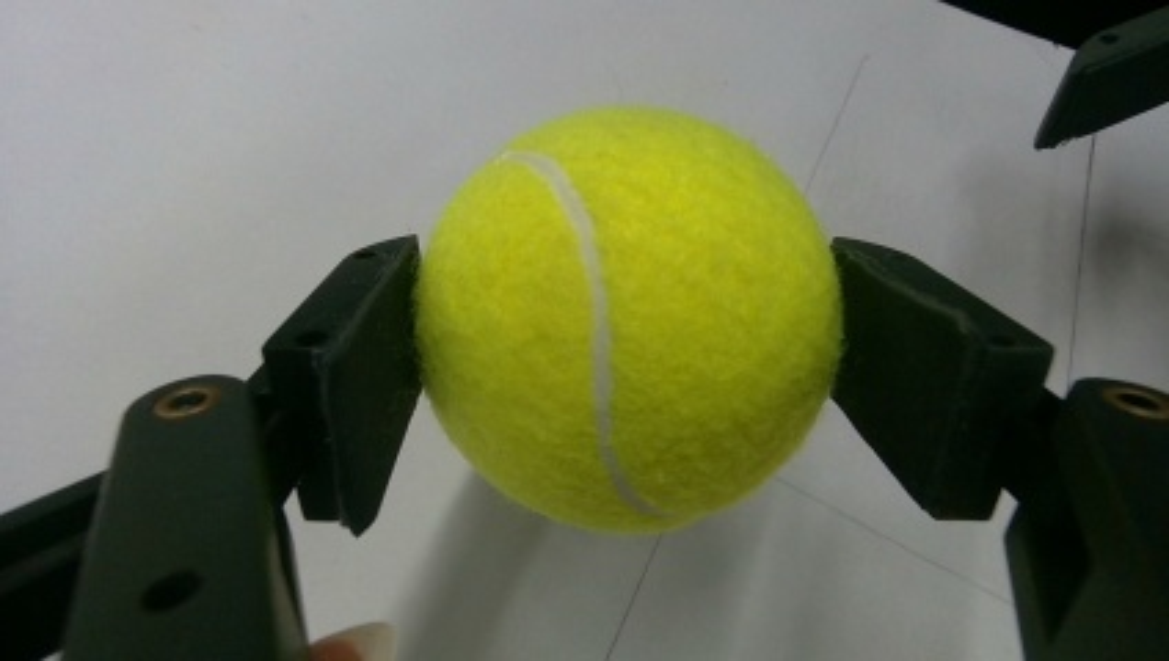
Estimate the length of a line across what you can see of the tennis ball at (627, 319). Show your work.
Actual span ≈ 6.4 cm
Edge pixels: (417, 319), (839, 319)
Span in pixels = 839 − 417 = 422 px
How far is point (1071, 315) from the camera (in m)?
0.194
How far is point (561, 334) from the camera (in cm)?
7.8
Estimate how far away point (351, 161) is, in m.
0.186
